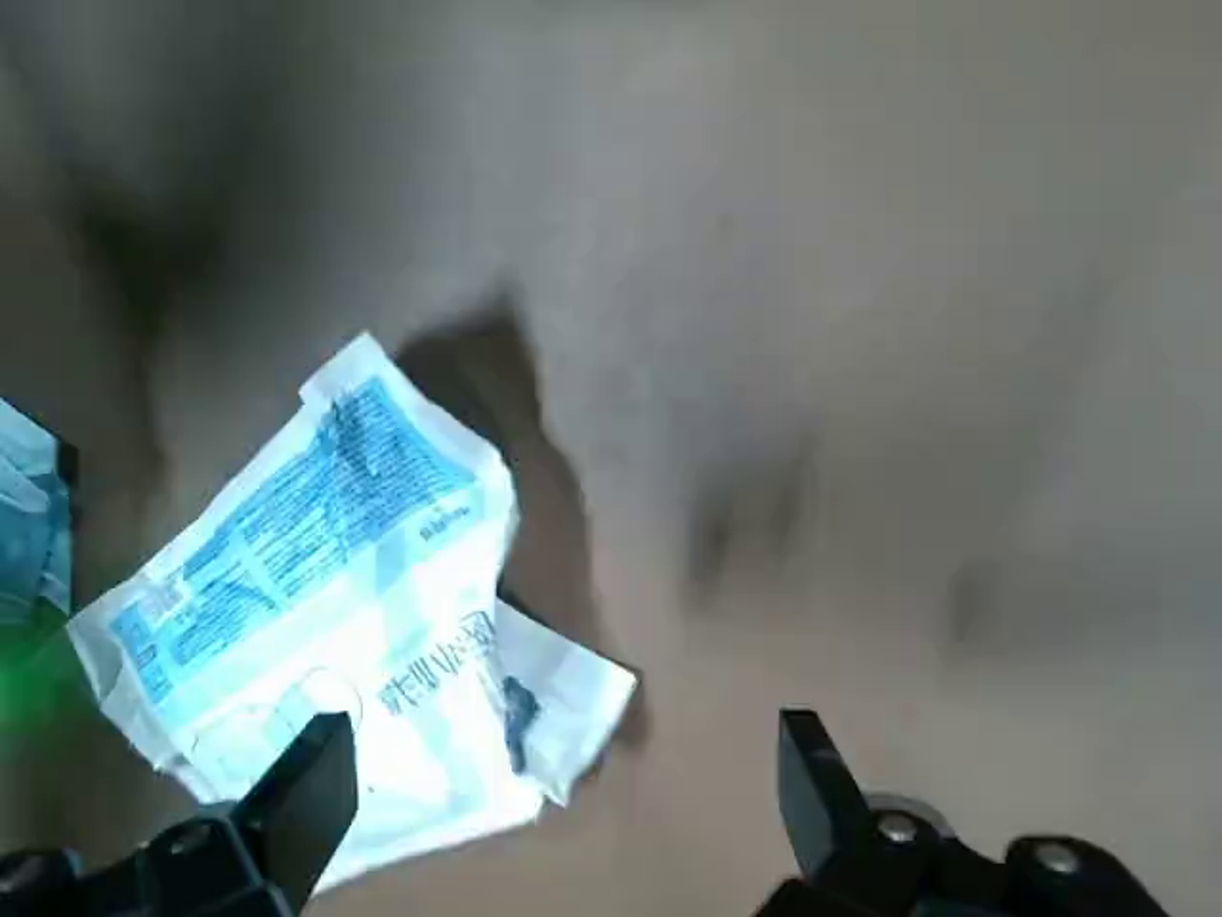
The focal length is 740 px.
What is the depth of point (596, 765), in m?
0.23
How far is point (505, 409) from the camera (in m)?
0.20
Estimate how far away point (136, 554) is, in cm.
28.6
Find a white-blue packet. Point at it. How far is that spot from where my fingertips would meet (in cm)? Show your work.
Where the fingertips would meet: at (573, 721), depth ≈ 15.6 cm
White-blue packet: at (327, 612), depth ≈ 22.3 cm
Forward = object depth - fingertip depth = 22.3 - 15.6 = 6.7 cm
Right of the fingertips ≈ -7.8 cm
Down from the fingertips ≈ -0.9 cm
Straight-line distance = √(forward² + right² + down²) = √(6.7² + (-7.8)² + (-0.9)²) = 10.3 cm
